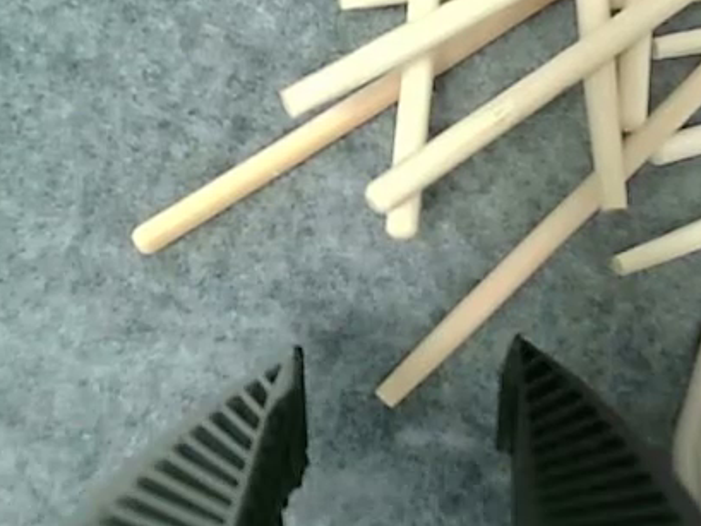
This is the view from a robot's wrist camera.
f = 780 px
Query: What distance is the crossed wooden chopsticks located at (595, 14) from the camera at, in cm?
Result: 11.2
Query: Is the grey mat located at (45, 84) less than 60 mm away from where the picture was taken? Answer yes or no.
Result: No
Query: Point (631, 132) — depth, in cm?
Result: 11.7
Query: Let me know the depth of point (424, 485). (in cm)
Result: 12.5
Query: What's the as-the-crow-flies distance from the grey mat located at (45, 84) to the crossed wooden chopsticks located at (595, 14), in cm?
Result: 8.3
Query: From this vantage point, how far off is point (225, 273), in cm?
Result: 12.1
